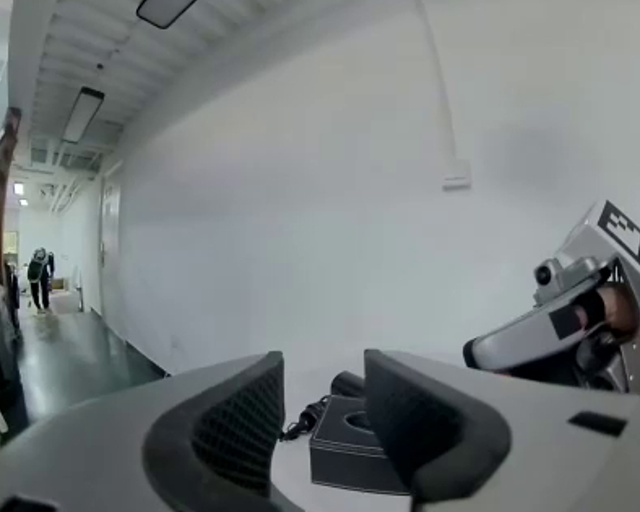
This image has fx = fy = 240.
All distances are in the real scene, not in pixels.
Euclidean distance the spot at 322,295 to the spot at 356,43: 1091 mm
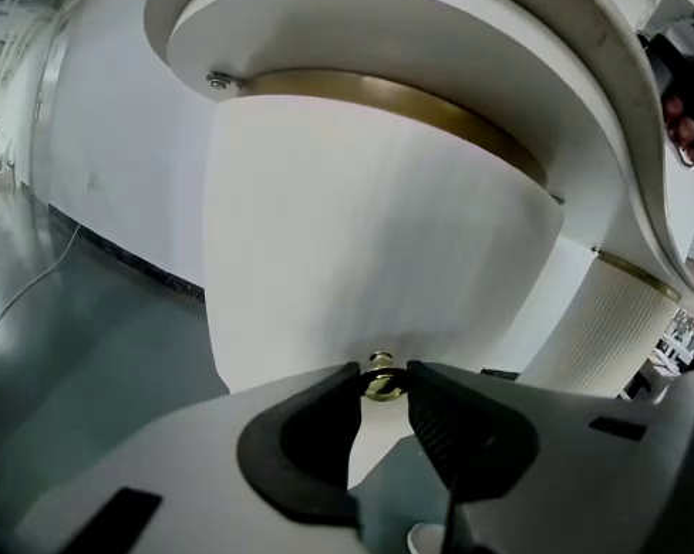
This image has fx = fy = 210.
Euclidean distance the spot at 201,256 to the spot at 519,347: 1324 mm
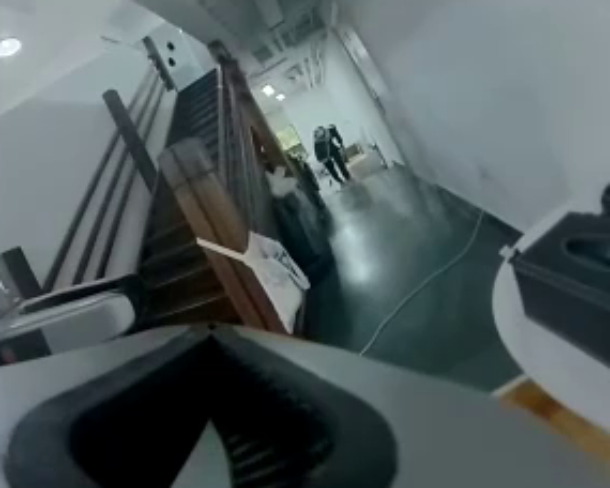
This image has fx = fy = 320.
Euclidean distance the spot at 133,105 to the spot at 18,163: 2197 mm
